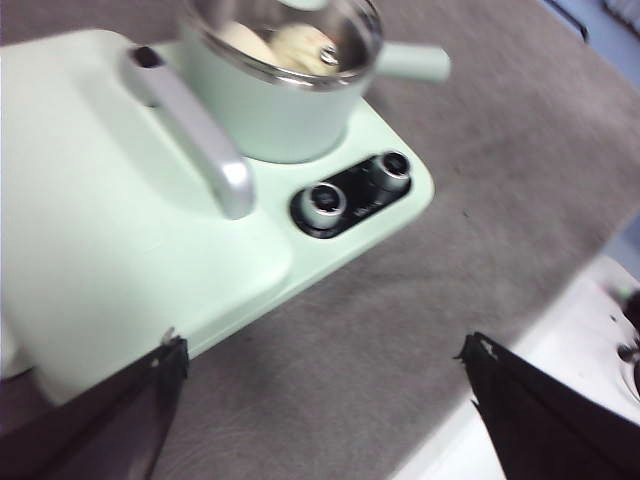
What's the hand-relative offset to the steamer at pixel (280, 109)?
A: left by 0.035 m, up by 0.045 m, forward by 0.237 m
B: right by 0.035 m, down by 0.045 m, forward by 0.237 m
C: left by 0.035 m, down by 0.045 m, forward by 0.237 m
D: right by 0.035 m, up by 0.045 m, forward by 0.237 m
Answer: A
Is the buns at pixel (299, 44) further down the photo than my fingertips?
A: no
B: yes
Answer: A
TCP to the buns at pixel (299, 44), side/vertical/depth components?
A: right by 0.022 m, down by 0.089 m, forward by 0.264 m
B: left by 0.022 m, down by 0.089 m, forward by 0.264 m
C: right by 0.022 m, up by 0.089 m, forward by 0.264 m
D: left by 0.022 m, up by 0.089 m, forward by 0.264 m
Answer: D
